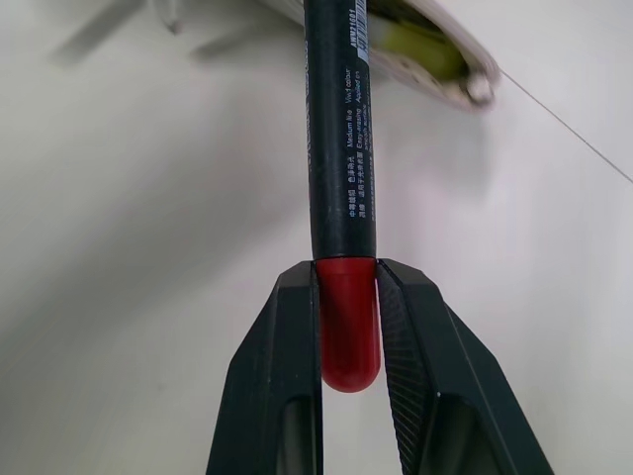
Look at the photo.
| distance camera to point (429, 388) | 0.060 m |
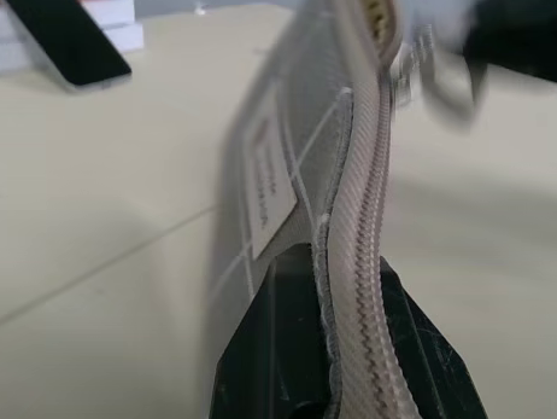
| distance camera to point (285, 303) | 0.067 m |
